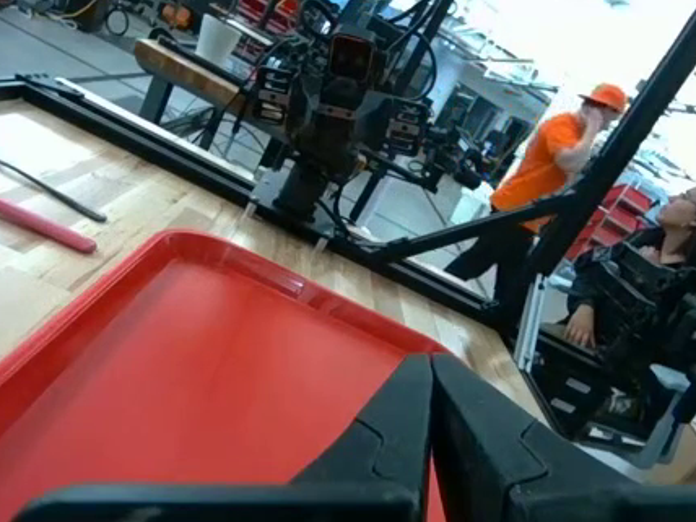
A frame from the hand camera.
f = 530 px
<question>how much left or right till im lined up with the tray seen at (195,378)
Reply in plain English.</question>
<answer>Relative to the jaws, the side-to-side position of the tray seen at (195,378) is 149 millimeters to the left.</answer>
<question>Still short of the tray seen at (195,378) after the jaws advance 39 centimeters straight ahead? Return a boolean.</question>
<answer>False</answer>
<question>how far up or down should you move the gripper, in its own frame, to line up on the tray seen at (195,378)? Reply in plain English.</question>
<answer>The TCP, moving up or down in the gripper's own frame to center on the tray seen at (195,378), needs to go 137 millimeters down.</answer>
